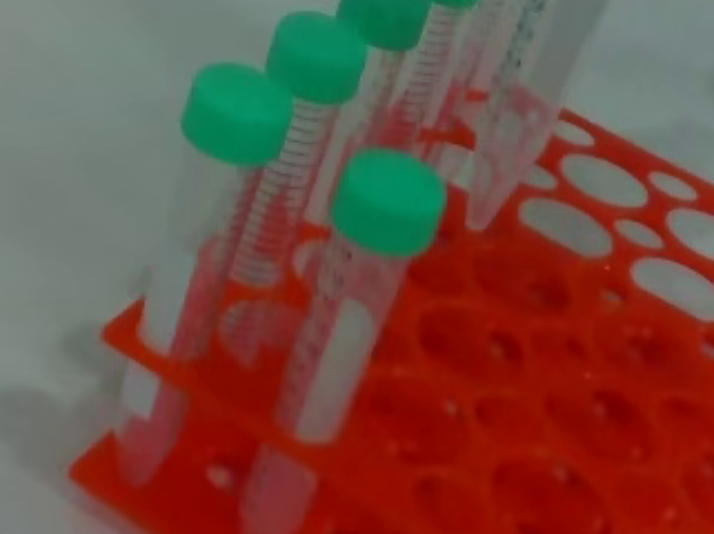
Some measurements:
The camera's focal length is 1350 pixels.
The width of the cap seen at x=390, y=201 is 0.020 meters.
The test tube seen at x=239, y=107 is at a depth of 0.261 meters.
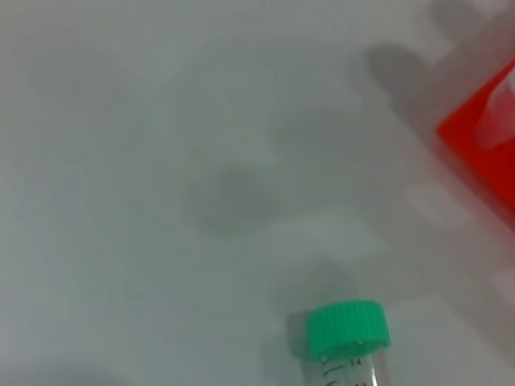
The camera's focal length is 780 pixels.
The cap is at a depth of 0.190 meters.
